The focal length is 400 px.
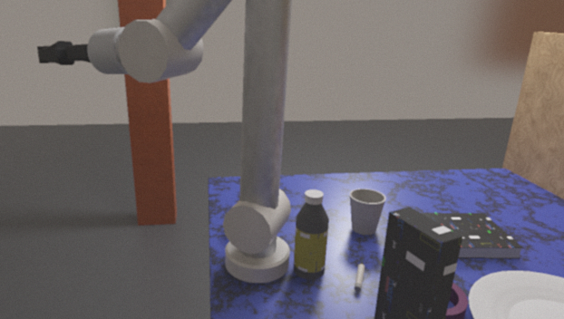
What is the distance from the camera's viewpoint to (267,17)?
0.546 m

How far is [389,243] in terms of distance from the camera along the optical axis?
22.03 inches

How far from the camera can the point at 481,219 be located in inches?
34.66

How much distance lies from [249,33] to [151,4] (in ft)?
6.079

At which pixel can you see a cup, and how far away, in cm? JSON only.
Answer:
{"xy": [365, 212], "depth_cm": 81.9}

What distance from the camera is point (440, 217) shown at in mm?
879

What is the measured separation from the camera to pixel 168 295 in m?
1.990

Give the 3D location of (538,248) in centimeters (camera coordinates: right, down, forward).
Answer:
(50.0, 17.4, 83.0)

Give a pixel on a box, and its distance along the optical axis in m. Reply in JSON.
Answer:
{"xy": [416, 281], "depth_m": 0.525}

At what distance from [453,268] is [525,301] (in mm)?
252

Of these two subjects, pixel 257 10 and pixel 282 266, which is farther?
pixel 282 266

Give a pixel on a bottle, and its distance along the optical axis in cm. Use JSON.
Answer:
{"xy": [311, 237], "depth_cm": 66.8}

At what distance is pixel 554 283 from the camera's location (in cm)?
70.4

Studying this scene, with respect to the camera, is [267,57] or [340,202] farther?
[340,202]

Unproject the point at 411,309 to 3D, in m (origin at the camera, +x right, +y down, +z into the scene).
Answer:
(0.167, 0.195, 0.541)

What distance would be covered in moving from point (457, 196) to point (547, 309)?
1.358 ft

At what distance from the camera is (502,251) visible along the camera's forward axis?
78.6 centimetres

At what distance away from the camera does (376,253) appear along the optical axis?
0.784 meters

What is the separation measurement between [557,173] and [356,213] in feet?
1.966

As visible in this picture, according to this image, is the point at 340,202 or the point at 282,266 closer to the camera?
the point at 282,266
